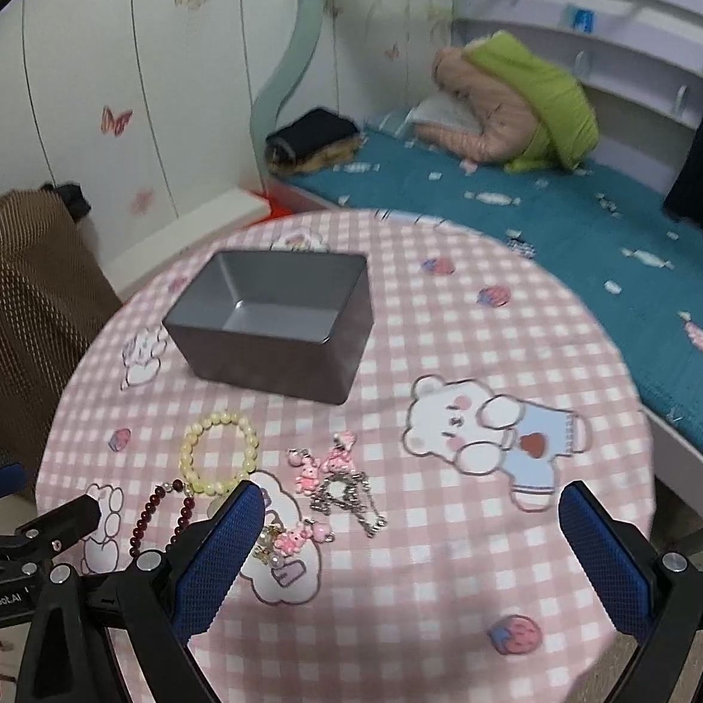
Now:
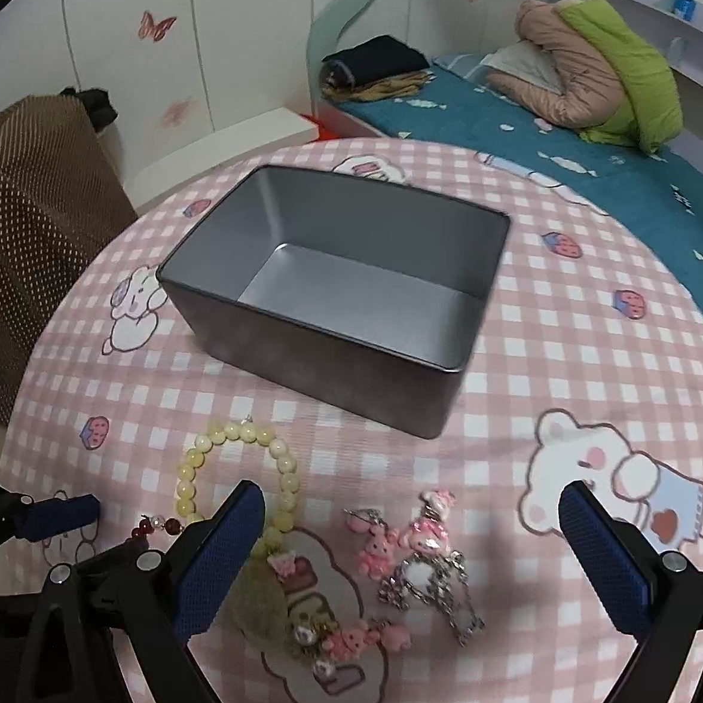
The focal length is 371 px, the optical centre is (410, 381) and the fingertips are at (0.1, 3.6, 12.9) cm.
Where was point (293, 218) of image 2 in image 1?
[245, 285]
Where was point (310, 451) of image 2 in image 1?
[264, 423]
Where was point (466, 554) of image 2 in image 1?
[367, 473]
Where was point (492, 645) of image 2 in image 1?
[395, 538]
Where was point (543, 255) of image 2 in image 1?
[422, 276]
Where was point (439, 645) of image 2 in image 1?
[356, 539]
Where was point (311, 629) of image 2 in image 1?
[268, 534]
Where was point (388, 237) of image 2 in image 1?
[304, 286]
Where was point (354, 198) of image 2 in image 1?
[279, 265]
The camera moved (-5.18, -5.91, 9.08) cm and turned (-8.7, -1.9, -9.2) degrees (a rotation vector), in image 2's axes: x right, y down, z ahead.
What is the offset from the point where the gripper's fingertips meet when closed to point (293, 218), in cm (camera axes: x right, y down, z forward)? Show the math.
Same point in image 1: (245, 285)
Lens distortion: too large to triangulate
Depth by eye ≈ 20.4 cm
Right of the camera ≈ -7.2 cm
Down from the camera ≈ -10.0 cm
From the fingertips = (right, down, depth) - fingertips = (-7.2, -10.0, 20.4) - (0.1, 3.6, 12.9) = (-7.3, -13.6, 7.5) cm
Would closing now pinch that exact spot? no
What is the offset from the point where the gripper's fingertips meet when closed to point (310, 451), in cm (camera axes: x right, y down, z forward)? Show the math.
Same point in image 1: (264, 423)
Lens distortion: small
Without the rotation = (264, 423) rotated by (8.7, 1.9, 9.2) degrees = (278, 344)
Parallax in y = 344 - 451 = -107 px
Pixels from centre = 344 - 381 = -37 px
Depth = (focal length × move down - pixels from centre × move ahead) / parallax = (371 × (-5.91) - (-37) × 9.08) / (-107) = (-2192.61 - (-335.96)) / (-107) = -1856.65 / (-107) = 17.4 cm
Right of the camera ≈ -4.9 cm
Down from the camera ≈ 3.4 cm
From the fingertips = (right, down, depth) - fingertips = (-4.9, 3.4, 17.4) - (0.1, 3.6, 12.9) = (-5.0, -0.2, 4.5) cm
Would closing now pinch that exact spot? no
